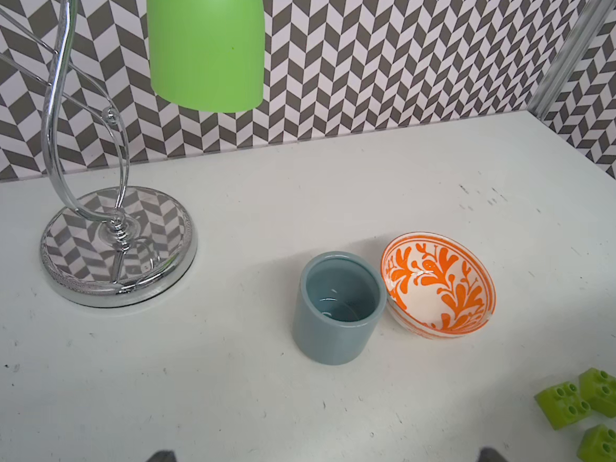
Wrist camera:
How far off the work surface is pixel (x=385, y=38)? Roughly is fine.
0.13 m
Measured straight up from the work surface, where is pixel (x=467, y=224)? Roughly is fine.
0.00 m
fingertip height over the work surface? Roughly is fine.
0.21 m
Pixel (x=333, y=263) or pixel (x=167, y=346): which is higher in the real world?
Pixel (x=333, y=263)
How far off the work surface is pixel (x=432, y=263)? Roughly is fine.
0.03 m
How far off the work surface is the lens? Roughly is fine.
0.31 m
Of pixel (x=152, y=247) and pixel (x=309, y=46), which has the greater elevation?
Pixel (x=309, y=46)
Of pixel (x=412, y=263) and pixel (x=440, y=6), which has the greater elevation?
Pixel (x=440, y=6)
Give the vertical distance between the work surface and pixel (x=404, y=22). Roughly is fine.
0.15 m
